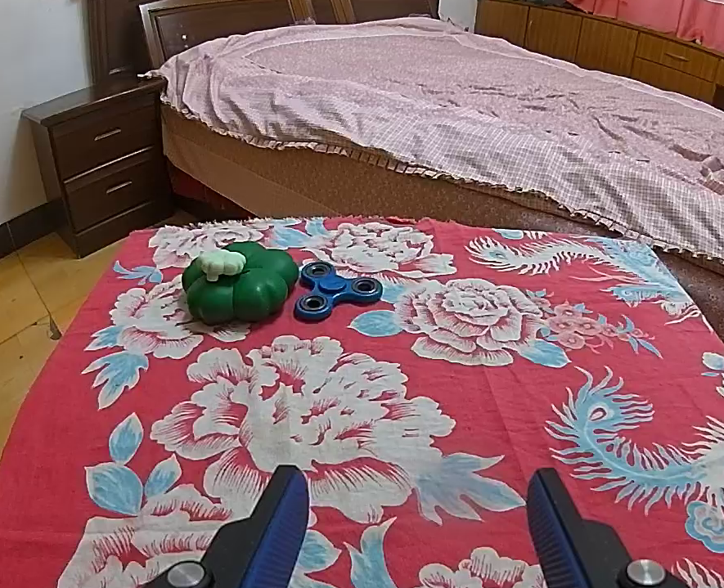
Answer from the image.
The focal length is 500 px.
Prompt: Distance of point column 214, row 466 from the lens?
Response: approx. 26.8 cm

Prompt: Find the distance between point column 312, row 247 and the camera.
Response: approx. 47.0 cm

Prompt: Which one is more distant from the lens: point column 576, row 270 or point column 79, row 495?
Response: point column 576, row 270

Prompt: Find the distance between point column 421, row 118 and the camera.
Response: approx. 105.6 cm

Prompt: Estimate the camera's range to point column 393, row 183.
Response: approx. 98.9 cm

